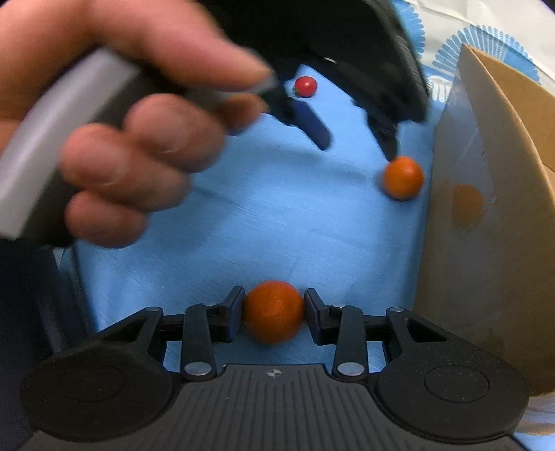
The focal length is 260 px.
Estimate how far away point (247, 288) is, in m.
0.180
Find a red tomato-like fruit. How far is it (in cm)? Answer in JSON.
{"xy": [305, 86], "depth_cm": 31.7}
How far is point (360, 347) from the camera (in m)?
0.067
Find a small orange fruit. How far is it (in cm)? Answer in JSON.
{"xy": [274, 307], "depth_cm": 12.0}
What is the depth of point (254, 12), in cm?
6.8
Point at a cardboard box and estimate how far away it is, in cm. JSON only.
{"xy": [478, 169], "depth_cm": 12.6}
